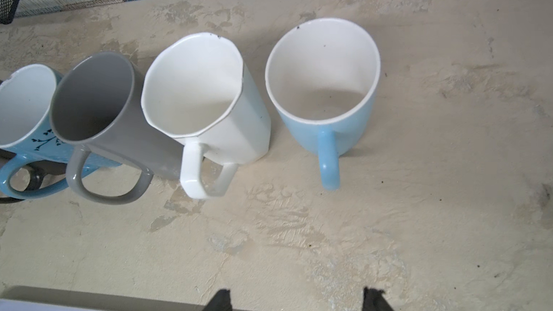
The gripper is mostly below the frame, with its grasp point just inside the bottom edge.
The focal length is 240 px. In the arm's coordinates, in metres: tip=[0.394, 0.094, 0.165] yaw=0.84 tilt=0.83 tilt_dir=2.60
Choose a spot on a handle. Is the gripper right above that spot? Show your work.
Handle: at (194, 149)
Going straight down, the gripper lands at: (326, 279)
Offset right in the picture: about -0.083 m
Offset up in the picture: about 0.088 m
Picture right, in the arm's axes = (cos(yaw), sin(yaw)) = (cos(0.84), sin(0.84)) = (0.667, 0.745)
Picture up, in the arm's axes = (-sin(yaw), cos(yaw)) = (-0.745, 0.667)
Move = offset right * picture right + offset up * picture up = -0.083 * (0.667, 0.745) + 0.088 * (-0.745, 0.667) = (-0.121, -0.003) m
New position = tip + move = (0.394, 0.094) + (-0.121, -0.003) = (0.273, 0.091) m
Distance to move = sqrt((-0.121)^2 + (-0.003)^2) = 0.121 m
Lined up (within 0.02 m)? 0.121 >= 0.02, so no
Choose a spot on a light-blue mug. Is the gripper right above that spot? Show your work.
Light-blue mug: at (323, 61)
Going straight down, the gripper lands at: (326, 279)
Offset right in the picture: about 0.014 m
Offset up in the picture: about 0.173 m
Picture right, in the arm's axes = (cos(yaw), sin(yaw)) = (cos(0.84), sin(0.84)) = (0.667, 0.745)
Picture up, in the arm's axes = (-sin(yaw), cos(yaw)) = (-0.745, 0.667)
Move = offset right * picture right + offset up * picture up = 0.014 * (0.667, 0.745) + 0.173 * (-0.745, 0.667) = (-0.120, 0.126) m
New position = tip + move = (0.394, 0.094) + (-0.120, 0.126) = (0.274, 0.220) m
Distance to move = sqrt((-0.120)^2 + 0.126^2) = 0.174 m
Lined up (within 0.02 m)? 0.174 >= 0.02, so no
